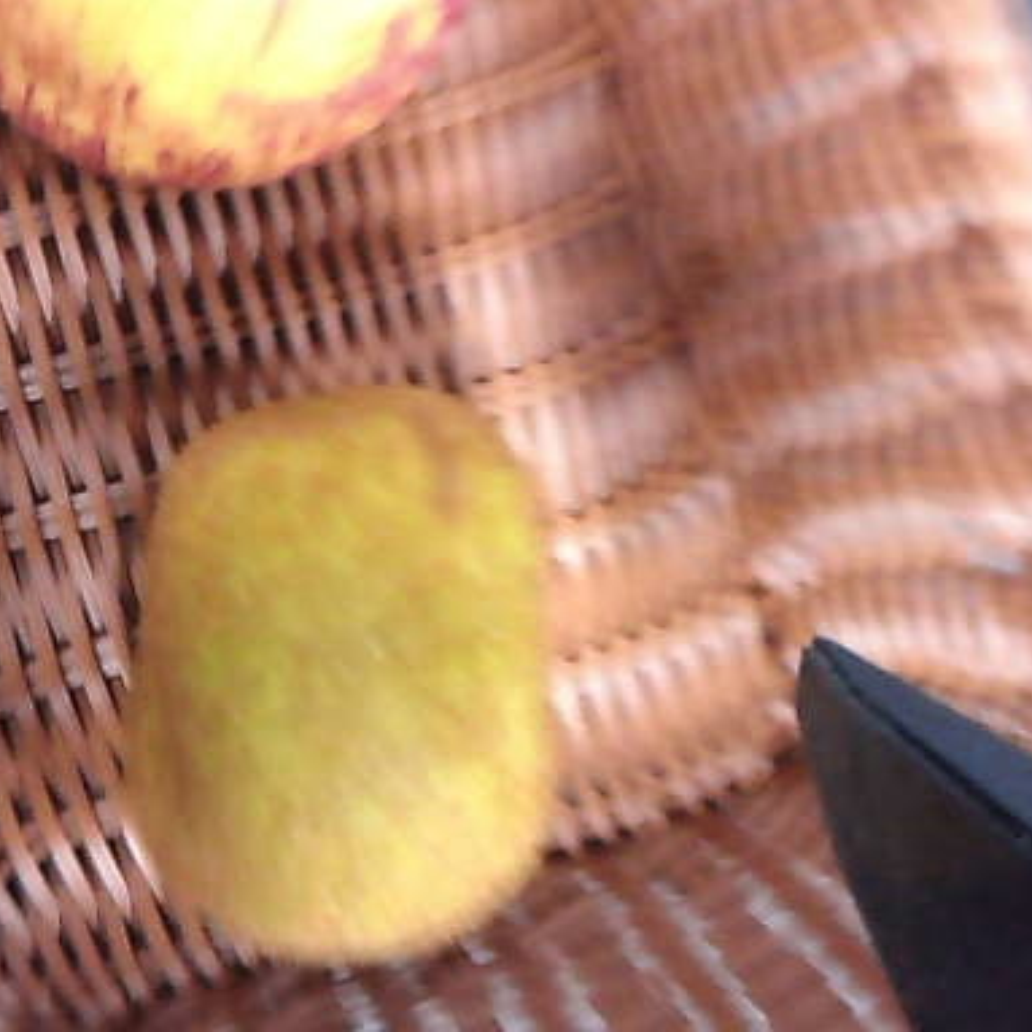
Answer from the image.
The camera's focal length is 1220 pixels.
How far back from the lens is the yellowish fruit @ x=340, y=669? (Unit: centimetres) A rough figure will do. Its depth is about 14 cm.
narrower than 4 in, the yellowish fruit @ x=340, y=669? Yep.
